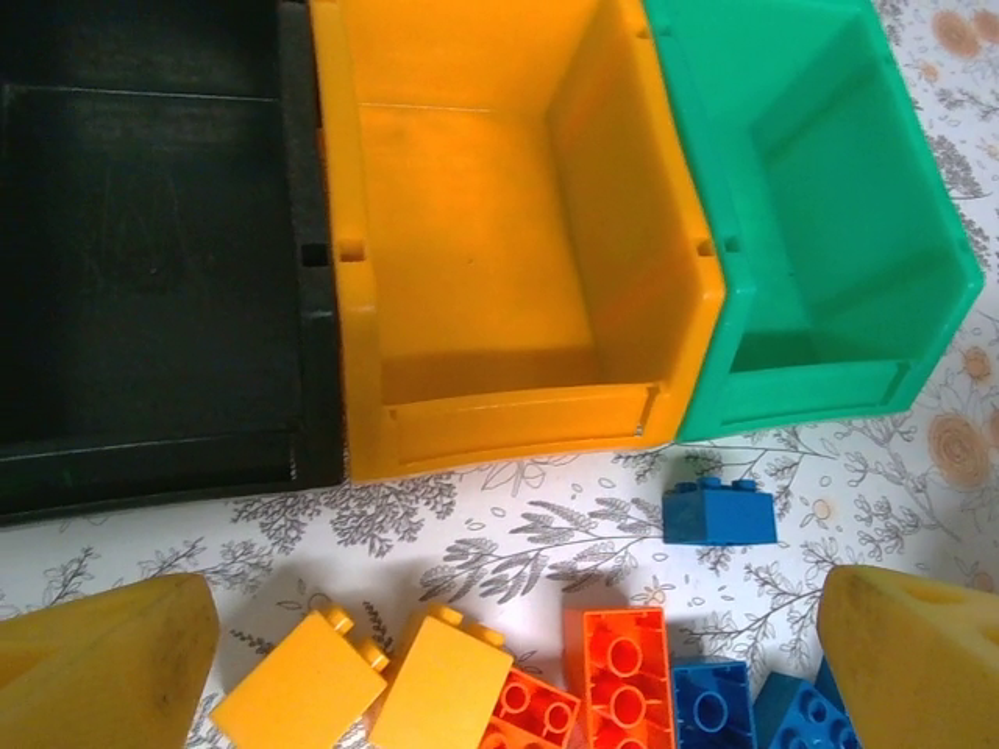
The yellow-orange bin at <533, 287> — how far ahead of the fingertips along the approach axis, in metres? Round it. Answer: 0.19
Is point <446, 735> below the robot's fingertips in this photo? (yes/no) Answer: Yes.
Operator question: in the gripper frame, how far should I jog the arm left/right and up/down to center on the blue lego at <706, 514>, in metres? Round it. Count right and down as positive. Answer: 0.07, 0.07
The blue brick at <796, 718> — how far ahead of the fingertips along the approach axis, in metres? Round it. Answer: 0.08
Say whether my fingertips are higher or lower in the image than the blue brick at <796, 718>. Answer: Higher.
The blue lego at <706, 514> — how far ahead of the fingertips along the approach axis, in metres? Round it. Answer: 0.11
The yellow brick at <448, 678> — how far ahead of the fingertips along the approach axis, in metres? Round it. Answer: 0.06
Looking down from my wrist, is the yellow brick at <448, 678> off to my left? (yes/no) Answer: Yes.
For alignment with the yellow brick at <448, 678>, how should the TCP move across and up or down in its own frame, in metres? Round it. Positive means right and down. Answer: -0.02, 0.09
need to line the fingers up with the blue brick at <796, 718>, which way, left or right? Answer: right
